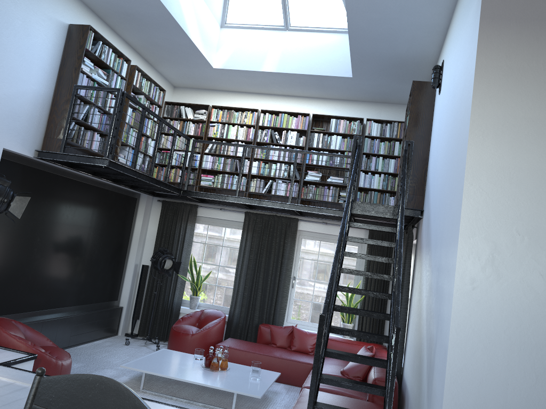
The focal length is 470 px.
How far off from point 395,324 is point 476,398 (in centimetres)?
83

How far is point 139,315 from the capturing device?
8.08 m

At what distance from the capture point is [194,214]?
27.1 ft

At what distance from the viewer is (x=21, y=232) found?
221 inches

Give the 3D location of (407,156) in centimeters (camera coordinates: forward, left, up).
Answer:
(580, -165, 36)

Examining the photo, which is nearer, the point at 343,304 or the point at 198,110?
the point at 343,304

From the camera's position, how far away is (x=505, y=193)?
10.0 ft

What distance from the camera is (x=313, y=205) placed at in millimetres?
7952

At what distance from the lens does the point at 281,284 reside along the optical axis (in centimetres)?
771

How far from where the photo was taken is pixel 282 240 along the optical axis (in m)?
7.84

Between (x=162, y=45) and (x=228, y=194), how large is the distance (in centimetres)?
271

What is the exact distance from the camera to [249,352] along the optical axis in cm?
670

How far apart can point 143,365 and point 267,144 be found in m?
4.07

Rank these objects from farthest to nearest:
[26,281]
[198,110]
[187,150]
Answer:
[198,110]
[187,150]
[26,281]

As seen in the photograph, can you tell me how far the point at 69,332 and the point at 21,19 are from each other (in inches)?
164

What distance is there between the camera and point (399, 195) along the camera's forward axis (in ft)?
18.7

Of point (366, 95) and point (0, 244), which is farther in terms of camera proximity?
point (366, 95)

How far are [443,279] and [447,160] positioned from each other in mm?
1125

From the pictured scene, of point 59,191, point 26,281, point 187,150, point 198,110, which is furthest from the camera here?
point 198,110

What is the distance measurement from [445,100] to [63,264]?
5.28 m

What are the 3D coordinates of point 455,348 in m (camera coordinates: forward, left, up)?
(2.97, -1.15, -1.02)

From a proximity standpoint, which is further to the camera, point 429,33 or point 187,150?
point 187,150

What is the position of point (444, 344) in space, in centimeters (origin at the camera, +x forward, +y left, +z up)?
(310, -113, -105)
